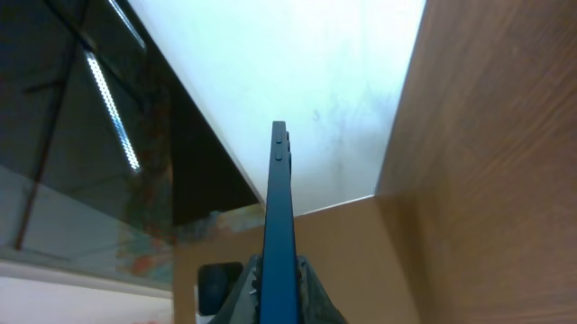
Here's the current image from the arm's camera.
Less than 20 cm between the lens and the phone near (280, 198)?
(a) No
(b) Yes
b
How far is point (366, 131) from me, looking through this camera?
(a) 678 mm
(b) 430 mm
a
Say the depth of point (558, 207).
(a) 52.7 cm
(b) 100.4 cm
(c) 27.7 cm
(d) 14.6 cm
c
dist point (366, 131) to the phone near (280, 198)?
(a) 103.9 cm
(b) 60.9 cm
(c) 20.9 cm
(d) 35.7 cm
b
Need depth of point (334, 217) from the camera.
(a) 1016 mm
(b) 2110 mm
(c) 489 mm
a
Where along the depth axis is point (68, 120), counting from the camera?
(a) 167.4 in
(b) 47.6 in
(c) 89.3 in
b
